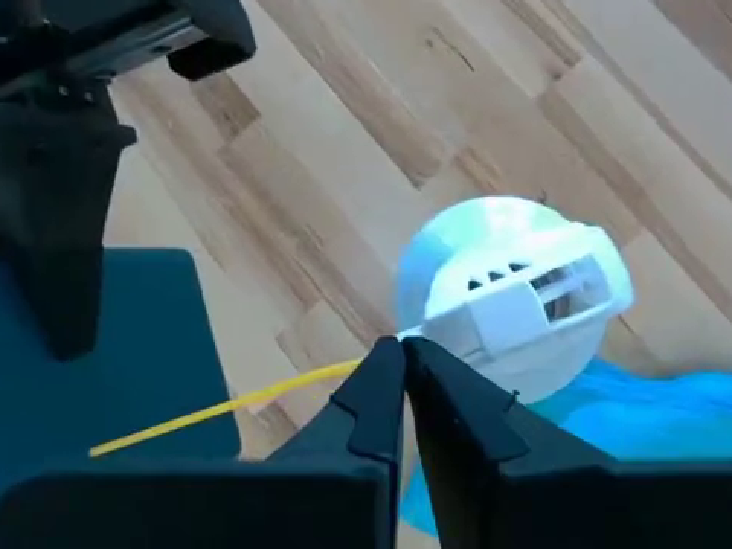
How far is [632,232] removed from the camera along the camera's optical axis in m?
0.296

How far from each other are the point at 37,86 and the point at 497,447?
0.512ft

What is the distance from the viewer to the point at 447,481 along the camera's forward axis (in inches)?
2.98

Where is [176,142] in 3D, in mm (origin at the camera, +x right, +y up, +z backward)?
(-133, 92, -346)

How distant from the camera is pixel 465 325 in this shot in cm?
10.3

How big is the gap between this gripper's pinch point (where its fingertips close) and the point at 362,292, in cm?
21.3

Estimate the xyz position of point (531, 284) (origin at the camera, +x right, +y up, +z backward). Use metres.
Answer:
(0.034, -0.002, -0.103)

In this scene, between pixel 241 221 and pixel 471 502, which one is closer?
pixel 471 502

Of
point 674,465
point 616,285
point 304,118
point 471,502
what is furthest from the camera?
point 304,118

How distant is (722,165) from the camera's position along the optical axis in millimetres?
288

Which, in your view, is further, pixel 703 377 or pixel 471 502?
pixel 703 377

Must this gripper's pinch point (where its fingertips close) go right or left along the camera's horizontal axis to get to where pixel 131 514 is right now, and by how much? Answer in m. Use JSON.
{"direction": "left", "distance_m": 0.026}

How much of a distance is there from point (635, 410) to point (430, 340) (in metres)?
0.225

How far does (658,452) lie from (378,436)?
0.274 m

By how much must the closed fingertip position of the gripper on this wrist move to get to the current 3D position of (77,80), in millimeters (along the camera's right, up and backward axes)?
(-97, 79, -39)

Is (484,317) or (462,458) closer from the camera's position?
(462,458)

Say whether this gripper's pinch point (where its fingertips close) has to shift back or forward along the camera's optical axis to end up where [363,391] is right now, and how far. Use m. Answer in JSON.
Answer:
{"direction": "back", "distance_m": 0.033}

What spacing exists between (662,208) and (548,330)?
0.243m

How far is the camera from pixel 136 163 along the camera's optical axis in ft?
1.152

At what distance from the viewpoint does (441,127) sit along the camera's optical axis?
0.316m

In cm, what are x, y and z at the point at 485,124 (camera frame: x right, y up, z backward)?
(7.5, 9.4, -31.1)

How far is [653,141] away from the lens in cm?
29.5

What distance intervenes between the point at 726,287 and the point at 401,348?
0.910 ft

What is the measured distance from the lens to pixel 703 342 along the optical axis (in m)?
0.287

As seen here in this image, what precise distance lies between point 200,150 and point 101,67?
0.201m

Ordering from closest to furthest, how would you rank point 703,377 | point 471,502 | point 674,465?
point 674,465
point 471,502
point 703,377

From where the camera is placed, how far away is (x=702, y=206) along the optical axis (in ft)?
0.949
